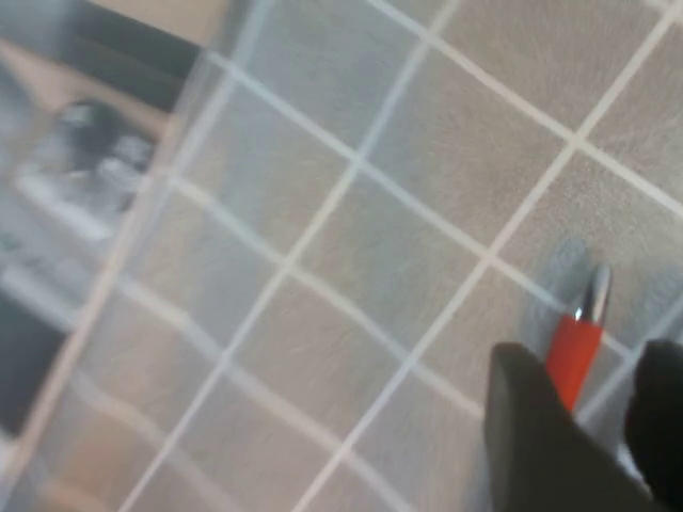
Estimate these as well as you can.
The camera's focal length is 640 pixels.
1. How far away does the spot at pixel x=624, y=146 sit from the point where this was shot? Answer in a sentence.
The distance between the lens and the spot at pixel x=624, y=146 is 17.4 centimeters.
2. How far is it from the spot at pixel x=548, y=342 over to the spot at pixel x=615, y=168? Answer in a sentence.
The direct distance between the spot at pixel x=548, y=342 and the spot at pixel x=615, y=168 works out to 5.2 centimeters.
3. Looking at this photo, is the spot at pixel x=168, y=369 or the spot at pixel x=626, y=402 farther from where the picture was taken? Answer in a sentence.
Of the pair the spot at pixel x=168, y=369 and the spot at pixel x=626, y=402, the one farther out is the spot at pixel x=168, y=369.
4. Next, the distance between the spot at pixel x=133, y=45 and the spot at pixel x=168, y=369. Answer in a sentence.
The direct distance between the spot at pixel x=133, y=45 and the spot at pixel x=168, y=369 works out to 10.5 centimeters.
5. Estimate the camera's range to the spot at pixel x=133, y=45. Answer in a sentence.
The spot at pixel x=133, y=45 appears at a camera distance of 20.1 centimeters.
6. Could you work out the distance between the spot at pixel x=513, y=49 and the spot at pixel x=626, y=402? Answer in a sentence.
Measured in 3D, the distance from the spot at pixel x=513, y=49 to the spot at pixel x=626, y=402 is 10.3 centimeters.
7. Distance of the spot at pixel x=548, y=342 from the lens? Tell me briefly.
The depth of the spot at pixel x=548, y=342 is 18.5 centimeters.
